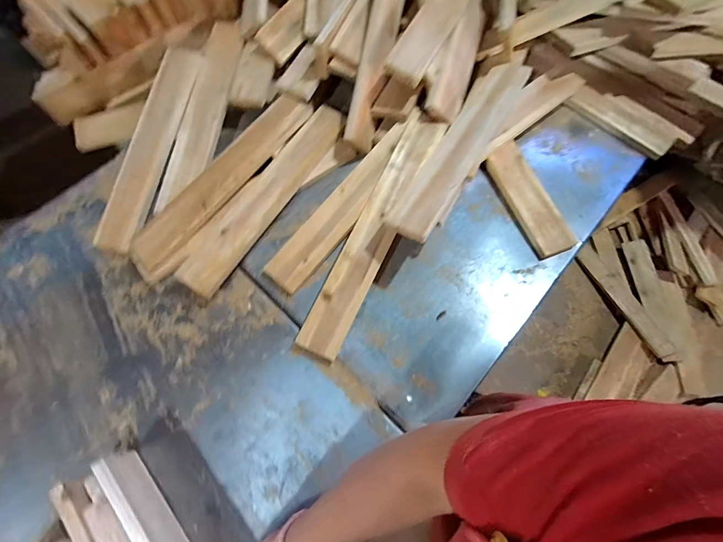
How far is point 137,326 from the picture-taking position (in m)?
0.634

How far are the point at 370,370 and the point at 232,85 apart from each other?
2.354ft

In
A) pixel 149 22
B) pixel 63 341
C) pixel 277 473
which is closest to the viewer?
pixel 277 473

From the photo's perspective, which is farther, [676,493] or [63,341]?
[63,341]

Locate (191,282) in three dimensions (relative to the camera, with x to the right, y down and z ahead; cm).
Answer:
(-31.6, 2.1, 61.0)

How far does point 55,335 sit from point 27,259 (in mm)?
188

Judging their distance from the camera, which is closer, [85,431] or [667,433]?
[667,433]

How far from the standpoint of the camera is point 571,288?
5.003ft

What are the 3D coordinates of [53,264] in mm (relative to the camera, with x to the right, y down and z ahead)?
(-637, -13, 678)

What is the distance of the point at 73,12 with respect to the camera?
2.459 feet

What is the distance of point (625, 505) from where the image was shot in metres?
0.138

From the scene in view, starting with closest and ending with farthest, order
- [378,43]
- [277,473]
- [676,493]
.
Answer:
[676,493] < [277,473] < [378,43]

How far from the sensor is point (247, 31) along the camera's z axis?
31.91 inches

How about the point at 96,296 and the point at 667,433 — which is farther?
the point at 96,296

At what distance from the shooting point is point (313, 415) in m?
0.585

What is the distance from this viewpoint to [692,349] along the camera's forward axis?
4.537 feet

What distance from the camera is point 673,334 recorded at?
1.406m

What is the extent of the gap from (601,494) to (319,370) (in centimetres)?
49.6

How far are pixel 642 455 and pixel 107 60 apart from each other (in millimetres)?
1128

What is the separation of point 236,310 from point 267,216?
0.687 ft

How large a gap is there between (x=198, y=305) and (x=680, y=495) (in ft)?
2.253

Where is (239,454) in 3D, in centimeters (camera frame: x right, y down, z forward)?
(-20.7, 31.1, 55.7)

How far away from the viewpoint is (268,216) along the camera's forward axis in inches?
27.72
